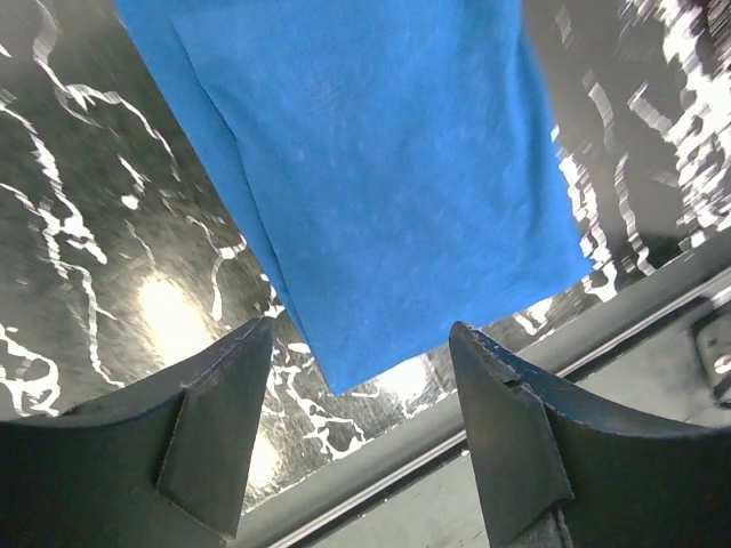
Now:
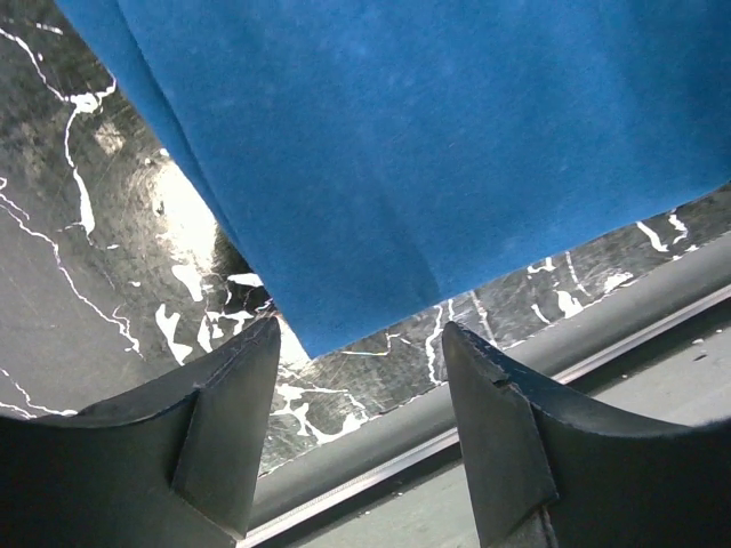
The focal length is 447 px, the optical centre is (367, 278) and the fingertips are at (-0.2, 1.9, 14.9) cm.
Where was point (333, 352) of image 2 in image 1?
[346, 393]
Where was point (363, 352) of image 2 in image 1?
[363, 394]
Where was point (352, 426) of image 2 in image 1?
[355, 446]
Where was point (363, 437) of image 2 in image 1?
[361, 458]
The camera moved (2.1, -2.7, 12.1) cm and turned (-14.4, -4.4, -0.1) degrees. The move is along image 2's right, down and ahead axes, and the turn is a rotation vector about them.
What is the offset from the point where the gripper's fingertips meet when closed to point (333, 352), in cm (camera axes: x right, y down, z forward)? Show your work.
Match in image 1: (346, 393)
Lens distortion: small
Corrected for the turn = (346, 393) rotated by (14.4, 4.4, 0.1) degrees = (381, 278)
Parallax in y = 278 − 352 = -74 px
Pixels from centre = 278 − 278 = 0 px
Depth = (focal length × move down − pixels from centre × move ahead) / parallax = (447 × (-2.7) − 0 × 12.1) / (-74) = (-1206.9 − 0) / (-74) = -1206.9 / (-74) = 16.3 cm
Right of the camera = (x − centre x) × depth / focal length = (333 − 367) × 16.3 / 447 = -1.2 cm
Down from the camera = (y − centre y) × depth / focal length = (352 − 278) × 16.3 / 447 = 2.7 cm
From the fingertips = (right, down, depth) − fingertips = (-1.2, 2.7, 16.3) − (-0.2, 1.9, 14.9) = (-1.0, 0.8, 1.4) cm
If I closed now, would that point be between the fingertips? maybe
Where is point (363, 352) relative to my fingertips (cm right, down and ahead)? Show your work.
Match in image 1: (363, 394)
Lens distortion: small
Corrected for the turn = (363, 394) rotated by (14.4, 4.4, 0.1) degrees = (397, 279)
Parallax in y = 279 − 352 = -73 px
Pixels from centre = 279 − 278 = 1 px
Depth = (focal length × move down − pixels from centre × move ahead) / parallax = (447 × (-2.7) − 1 × 12.1) / (-73) = (-1206.9 − 12.1) / (-73) = -1219 / (-73) = 16.7 cm
Right of the camera = (x − centre x) × depth / focal length = (363 − 367) × 16.7 / 447 = -0.1 cm
Down from the camera = (y − centre y) × depth / focal length = (352 − 278) × 16.7 / 447 = 2.8 cm
From the fingertips = (right, down, depth) − fingertips = (-0.1, 2.8, 16.7) − (-0.2, 1.9, 14.9) = (0.1, 0.9, 1.8) cm
If I closed now, would that point be between the fingertips? no
